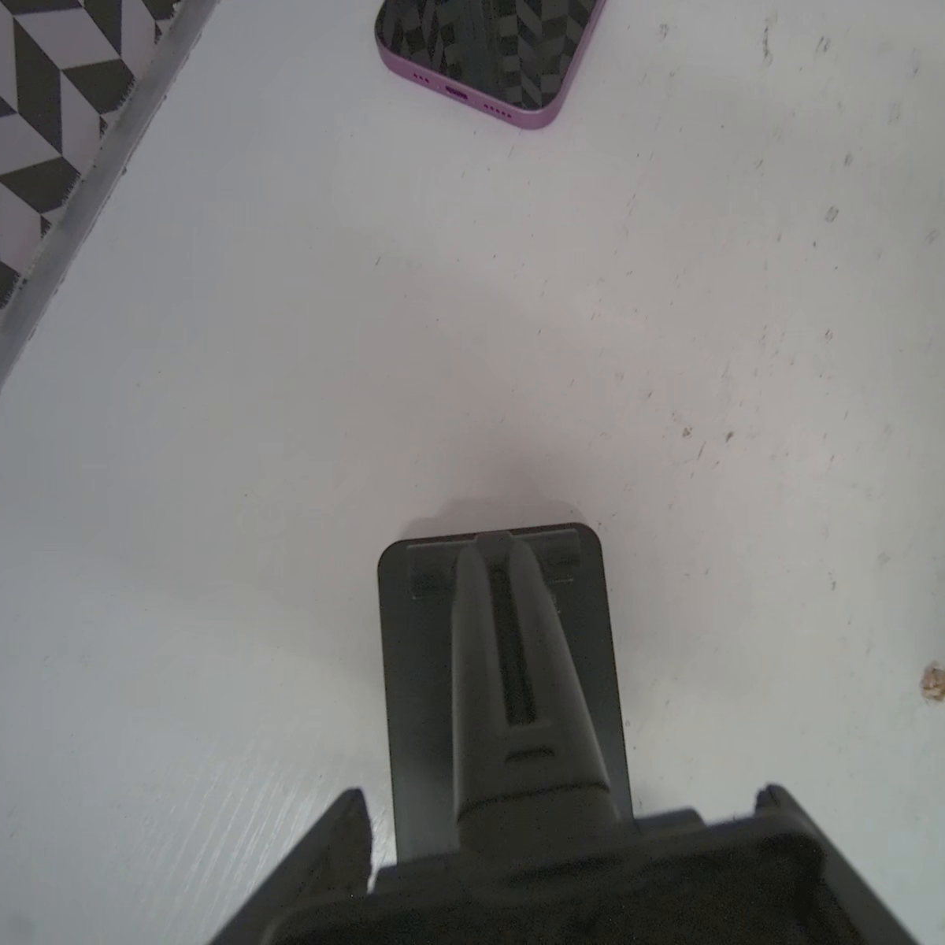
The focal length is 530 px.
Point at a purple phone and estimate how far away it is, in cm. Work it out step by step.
Position in the image: (493, 53)
Edge pixels: (386, 64), (577, 64)
Size in pixels = 577 - 386 = 191 px
Actual size ≈ 7.1 cm
Distance from the camera = focal length * actual size / size in pixels = 530 * 7.1 / 191 = 19.7 cm
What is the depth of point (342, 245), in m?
0.192
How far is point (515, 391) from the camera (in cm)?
18.7
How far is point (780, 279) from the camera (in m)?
0.197
